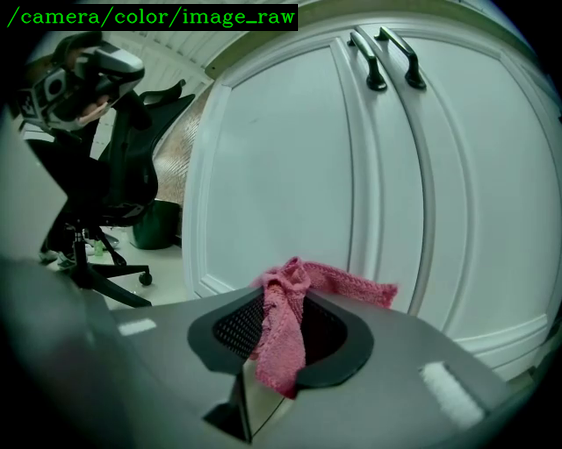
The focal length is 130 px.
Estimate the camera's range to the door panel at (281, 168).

12.0 cm.

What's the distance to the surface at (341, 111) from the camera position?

9.1 cm.

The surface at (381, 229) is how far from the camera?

7.6 cm.

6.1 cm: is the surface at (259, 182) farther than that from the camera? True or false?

True.

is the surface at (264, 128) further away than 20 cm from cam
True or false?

False.

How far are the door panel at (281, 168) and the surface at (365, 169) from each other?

7.2 cm.

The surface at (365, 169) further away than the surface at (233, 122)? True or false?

False.

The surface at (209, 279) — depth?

17.9 cm.

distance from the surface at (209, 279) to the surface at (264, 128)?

22.2 cm.

